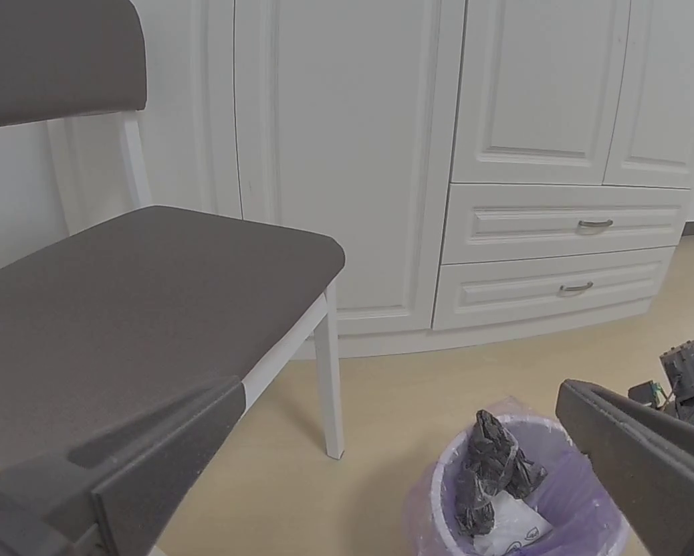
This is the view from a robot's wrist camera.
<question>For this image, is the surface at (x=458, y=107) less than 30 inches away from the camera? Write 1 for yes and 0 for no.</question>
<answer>1</answer>
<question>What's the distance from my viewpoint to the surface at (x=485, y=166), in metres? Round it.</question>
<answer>0.62 metres</answer>
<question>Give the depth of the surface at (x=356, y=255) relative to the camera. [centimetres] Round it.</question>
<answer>71 centimetres</answer>
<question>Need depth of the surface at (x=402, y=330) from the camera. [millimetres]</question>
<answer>828 millimetres</answer>
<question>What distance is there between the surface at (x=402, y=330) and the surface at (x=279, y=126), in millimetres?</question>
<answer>530 millimetres</answer>
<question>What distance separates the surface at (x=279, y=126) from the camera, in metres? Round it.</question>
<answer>0.57 metres</answer>
